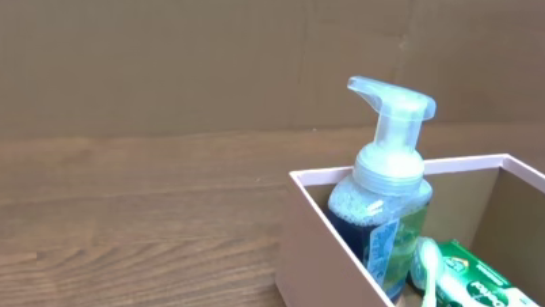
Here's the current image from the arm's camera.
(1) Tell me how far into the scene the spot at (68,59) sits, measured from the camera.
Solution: 53.1 centimetres
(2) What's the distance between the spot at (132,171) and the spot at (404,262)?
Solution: 32.3 centimetres
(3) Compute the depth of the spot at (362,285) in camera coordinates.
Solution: 23.1 centimetres
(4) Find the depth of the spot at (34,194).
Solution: 44.2 centimetres
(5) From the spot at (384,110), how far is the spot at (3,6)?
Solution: 45.5 centimetres
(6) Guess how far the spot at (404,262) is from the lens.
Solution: 32.7 centimetres
